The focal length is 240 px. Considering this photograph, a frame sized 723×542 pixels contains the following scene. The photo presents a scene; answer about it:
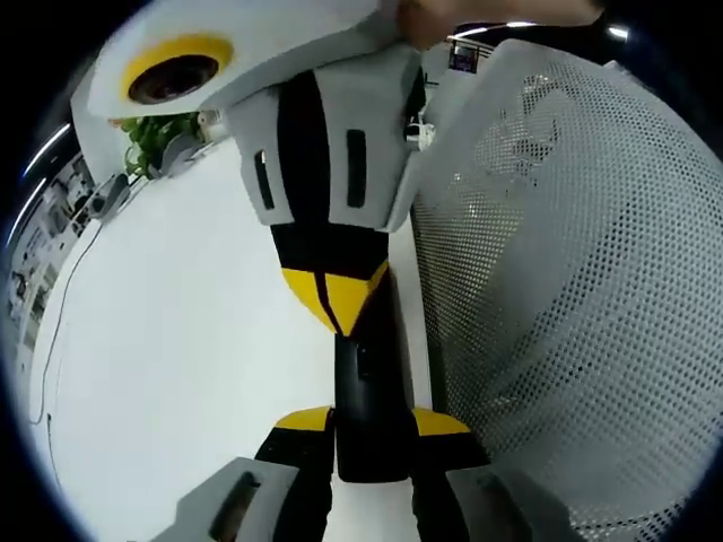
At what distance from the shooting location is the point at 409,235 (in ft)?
0.672

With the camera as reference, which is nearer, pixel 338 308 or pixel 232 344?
pixel 338 308

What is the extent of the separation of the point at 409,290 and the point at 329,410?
0.102m

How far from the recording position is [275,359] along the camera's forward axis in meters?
0.144

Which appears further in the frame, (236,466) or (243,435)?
(243,435)

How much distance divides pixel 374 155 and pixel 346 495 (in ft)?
0.524

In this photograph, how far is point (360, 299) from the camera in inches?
4.29

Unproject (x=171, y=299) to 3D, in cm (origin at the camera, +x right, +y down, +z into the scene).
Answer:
(-19.5, 0.8, 16.9)

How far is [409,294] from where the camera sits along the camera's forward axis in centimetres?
17.1

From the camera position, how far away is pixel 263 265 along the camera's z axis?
189 mm

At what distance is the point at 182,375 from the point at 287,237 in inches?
5.59

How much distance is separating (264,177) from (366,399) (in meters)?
0.120

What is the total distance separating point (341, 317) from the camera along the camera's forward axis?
0.404ft

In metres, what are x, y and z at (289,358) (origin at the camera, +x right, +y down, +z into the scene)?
(-0.054, 0.044, 0.144)

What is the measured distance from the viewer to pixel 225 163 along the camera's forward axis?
33.6 centimetres

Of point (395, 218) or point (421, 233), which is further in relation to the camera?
point (421, 233)

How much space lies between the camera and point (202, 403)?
12.2 centimetres

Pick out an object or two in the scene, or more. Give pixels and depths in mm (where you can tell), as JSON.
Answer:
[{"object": "round white table", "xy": [192, 373], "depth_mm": 133}, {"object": "green leafy plant", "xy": [153, 136]}, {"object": "slim black bar-shaped remote control", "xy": [367, 395], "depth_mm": 119}]
